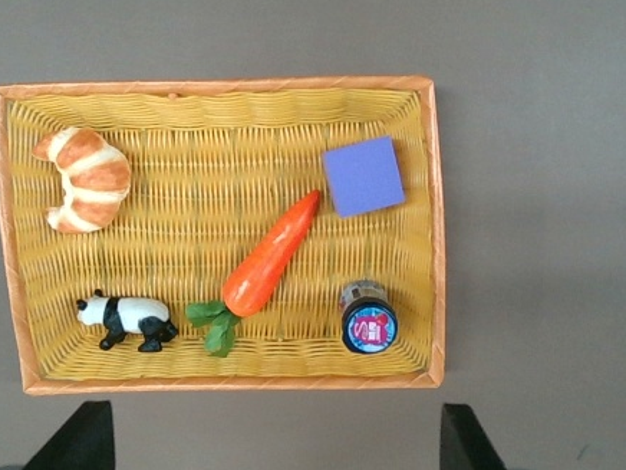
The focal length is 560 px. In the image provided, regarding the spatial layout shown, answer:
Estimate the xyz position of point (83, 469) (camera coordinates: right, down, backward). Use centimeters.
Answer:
(-5.4, 5.5, -13.2)

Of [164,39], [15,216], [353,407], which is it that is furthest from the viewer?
[353,407]

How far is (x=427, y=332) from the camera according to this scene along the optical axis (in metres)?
0.517

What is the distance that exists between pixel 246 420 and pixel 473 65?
0.430 meters

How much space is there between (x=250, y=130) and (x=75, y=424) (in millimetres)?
434

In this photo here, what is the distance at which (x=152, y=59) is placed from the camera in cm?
54.0

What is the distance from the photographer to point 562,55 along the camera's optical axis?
54.1cm

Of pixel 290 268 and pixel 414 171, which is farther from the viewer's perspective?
pixel 290 268

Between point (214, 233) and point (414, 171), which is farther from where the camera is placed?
point (214, 233)

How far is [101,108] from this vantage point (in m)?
0.508

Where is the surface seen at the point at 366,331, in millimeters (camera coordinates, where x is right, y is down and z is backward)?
(47, 83, -485)

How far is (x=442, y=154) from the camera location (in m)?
0.553

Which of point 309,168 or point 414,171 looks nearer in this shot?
point 414,171

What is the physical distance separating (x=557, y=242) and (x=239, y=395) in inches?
14.38

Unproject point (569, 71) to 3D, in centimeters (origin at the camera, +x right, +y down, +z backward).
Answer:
(25.3, -16.1, -54.3)

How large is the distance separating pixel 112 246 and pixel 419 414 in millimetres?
362

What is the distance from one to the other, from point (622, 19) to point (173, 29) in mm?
439

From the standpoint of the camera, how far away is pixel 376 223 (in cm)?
55.1

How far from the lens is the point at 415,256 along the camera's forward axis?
528 mm

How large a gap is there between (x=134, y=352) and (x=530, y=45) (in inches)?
19.51

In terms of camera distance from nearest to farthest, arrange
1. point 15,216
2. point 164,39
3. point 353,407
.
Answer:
point 15,216
point 164,39
point 353,407

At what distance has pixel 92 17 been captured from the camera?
0.534m

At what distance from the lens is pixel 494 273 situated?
1.868 feet
